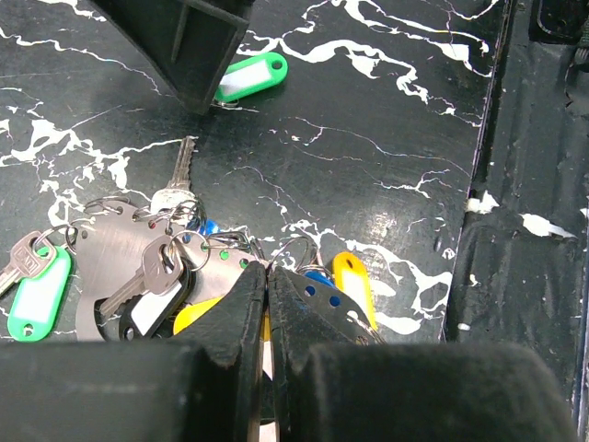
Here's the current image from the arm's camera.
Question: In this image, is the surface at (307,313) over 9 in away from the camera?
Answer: no

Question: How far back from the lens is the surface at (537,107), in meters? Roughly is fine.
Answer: Approximately 0.26 m.

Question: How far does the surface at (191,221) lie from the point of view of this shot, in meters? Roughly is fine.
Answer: Close to 0.21 m.

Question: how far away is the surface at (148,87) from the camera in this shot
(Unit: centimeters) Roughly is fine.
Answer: I'd estimate 23 cm.

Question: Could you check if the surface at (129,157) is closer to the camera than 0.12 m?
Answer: no

